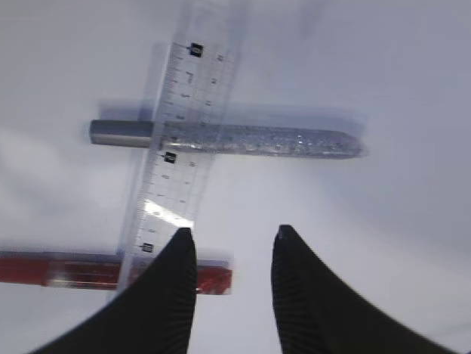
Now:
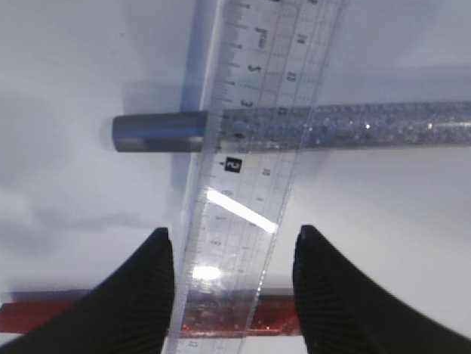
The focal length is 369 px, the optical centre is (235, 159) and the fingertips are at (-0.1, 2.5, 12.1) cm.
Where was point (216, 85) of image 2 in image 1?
[161, 104]
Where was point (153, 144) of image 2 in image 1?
[118, 141]
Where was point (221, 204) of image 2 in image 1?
[161, 185]
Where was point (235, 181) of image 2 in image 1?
[171, 169]
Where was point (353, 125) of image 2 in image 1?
[249, 137]
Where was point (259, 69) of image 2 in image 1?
[188, 97]
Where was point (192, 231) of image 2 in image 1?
[140, 204]
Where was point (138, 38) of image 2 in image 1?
[112, 68]
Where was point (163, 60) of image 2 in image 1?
[128, 85]
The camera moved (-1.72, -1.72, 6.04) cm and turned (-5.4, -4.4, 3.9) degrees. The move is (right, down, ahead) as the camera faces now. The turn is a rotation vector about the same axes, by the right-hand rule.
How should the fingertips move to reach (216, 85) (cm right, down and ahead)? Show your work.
In image 1: (161, 104)
Lens distortion: small
With the camera's turn undone = (161, 104) rotated by (5.4, 4.4, -3.9) degrees = (184, 73)
Parallax in x = 184 − 216 = -32 px
Pixels from centre = 184 − 235 = -51 px
Depth = (focal length × move right − pixels from centre × move ahead) ÷ parallax = (369 × (-1.72) − (-51) × 6.04) ÷ (-32) = (-634.68 − (-308.04)) ÷ (-32) = -326.64 ÷ (-32) = 10.2 cm
Right of the camera = (x − centre x) × depth ÷ focal length = (216 − 235) × 10.2 ÷ 369 = -0.5 cm
Down from the camera = (y − centre y) × depth ÷ focal length = (85 − 159) × 10.2 ÷ 369 = -2.0 cm
From the fingertips = (right, down, depth) − fingertips = (-0.5, -2.0, 10.2) − (-0.1, 2.5, 12.1) = (-0.4, -4.5, -1.9) cm
Between the fingers? no
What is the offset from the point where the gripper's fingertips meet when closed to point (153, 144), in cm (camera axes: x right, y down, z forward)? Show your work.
In image 1: (118, 141)
Lens distortion: small
With the camera's turn undone = (118, 141) rotated by (5.4, 4.4, -3.9) degrees = (146, 114)
Parallax in y = 114 − 144 = -30 px
Pixels from centre = 114 − 159 = -45 px
Depth = (focal length × move down − pixels from centre × move ahead) ÷ parallax = (369 × (-1.72) − (-45) × 6.04) ÷ (-30) = (-634.68 − (-271.8)) ÷ (-30) = -362.88 ÷ (-30) = 12.1 cm
Right of the camera = (x − centre x) × depth ÷ focal length = (153 − 235) × 12.1 ÷ 369 = -2.7 cm
Down from the camera = (y − centre y) × depth ÷ focal length = (144 − 159) × 12.1 ÷ 369 = -0.5 cm
From the fingertips = (right, down, depth) − fingertips = (-2.7, -0.5, 12.1) − (-0.1, 2.5, 12.1) = (-2.6, -3.0, 0.0) cm
Between the fingers? no
